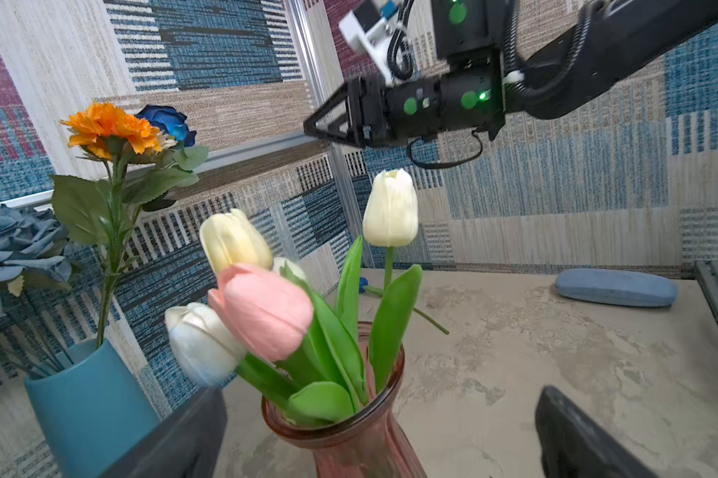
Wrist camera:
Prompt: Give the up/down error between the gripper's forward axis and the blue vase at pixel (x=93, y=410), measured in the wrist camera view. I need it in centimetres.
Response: Down: 23.5 centimetres.

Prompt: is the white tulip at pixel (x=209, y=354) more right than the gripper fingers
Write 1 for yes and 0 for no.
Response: 0

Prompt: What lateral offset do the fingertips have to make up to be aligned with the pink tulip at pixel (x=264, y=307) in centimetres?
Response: Left: 4.6 centimetres.

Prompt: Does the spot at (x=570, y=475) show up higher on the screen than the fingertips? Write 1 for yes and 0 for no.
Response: 0.

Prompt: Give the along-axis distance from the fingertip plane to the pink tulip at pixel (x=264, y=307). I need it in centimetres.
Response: 4.7 centimetres.

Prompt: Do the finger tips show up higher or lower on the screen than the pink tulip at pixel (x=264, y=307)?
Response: Lower.

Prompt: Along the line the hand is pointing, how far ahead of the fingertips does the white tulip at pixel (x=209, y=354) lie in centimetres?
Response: 5.9 centimetres.

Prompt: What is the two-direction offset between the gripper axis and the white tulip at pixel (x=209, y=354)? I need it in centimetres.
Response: Left: 8.4 centimetres; down: 4.4 centimetres.

